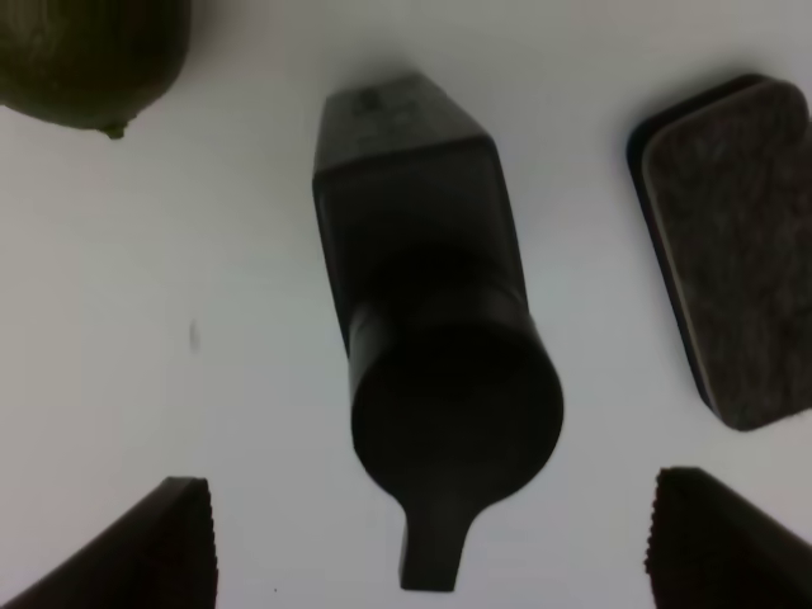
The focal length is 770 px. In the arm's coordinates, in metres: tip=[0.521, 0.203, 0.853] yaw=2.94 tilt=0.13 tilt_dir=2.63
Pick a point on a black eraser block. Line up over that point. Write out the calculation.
Black eraser block: pixel (720, 164)
Going straight down, the gripper lands at: (434, 496)
Error right in the image ≈ 0.107 m
Error up in the image ≈ 0.018 m
Image right, in the arm's axes = (cos(yaw), sin(yaw)) = (cos(2.94), sin(2.94)) = (-0.980, 0.200)
Image up, in the arm's axes = (-sin(yaw), cos(yaw)) = (-0.200, -0.980)
Move = error right * image right + error up * image up = 0.107 * (-0.980, 0.200) + 0.018 * (-0.200, -0.980) = (-0.108, 0.004) m
Goal = tip + move = (0.521, 0.203) + (-0.108, 0.004) = (0.413, 0.207) m
Length of the move = sqrt((-0.108)^2 + 0.004^2) = 0.108 m
Lined up already (within 0.02 m)? 0.108 >= 0.02, so no
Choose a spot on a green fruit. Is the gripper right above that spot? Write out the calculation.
Green fruit: pixel (85, 64)
Going straight down, the gripper lands at: (434, 496)
Error right in the image ≈ -0.063 m
Error up in the image ≈ 0.057 m
Image right, in the arm's axes = (cos(yaw), sin(yaw)) = (cos(2.94), sin(2.94)) = (-0.980, 0.200)
Image up, in the arm's axes = (-sin(yaw), cos(yaw)) = (-0.200, -0.980)
Move = error right * image right + error up * image up = -0.063 * (-0.980, 0.200) + 0.057 * (-0.200, -0.980) = (0.050, -0.068) m
Goal = tip + move = (0.521, 0.203) + (0.050, -0.068) = (0.571, 0.135) m
Length of the move = sqrt(0.050^2 + (-0.068)^2) = 0.084 m
Lined up (within 0.02 m)? 0.084 >= 0.02, so no
